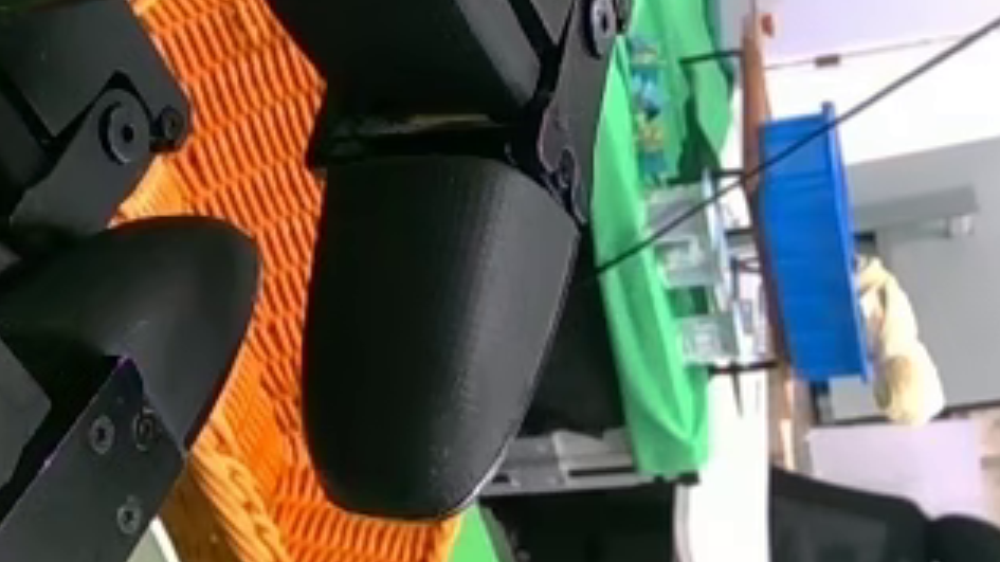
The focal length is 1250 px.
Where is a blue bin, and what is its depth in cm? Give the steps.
Pixel: (804, 201)
Edges: (770, 251), (852, 241)
Apparent size = √((852 - 770)² + (251 - 241)²) = 83 px
True size ≈ 7.7 cm
Distance from the camera = focal length × true size / apparent size = 1250 × 7.7 / 83 = 116.0 cm
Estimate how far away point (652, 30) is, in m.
1.23
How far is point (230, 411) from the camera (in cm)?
54.1
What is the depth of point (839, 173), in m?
1.22
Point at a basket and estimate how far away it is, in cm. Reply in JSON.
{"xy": [249, 519], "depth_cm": 39.4}
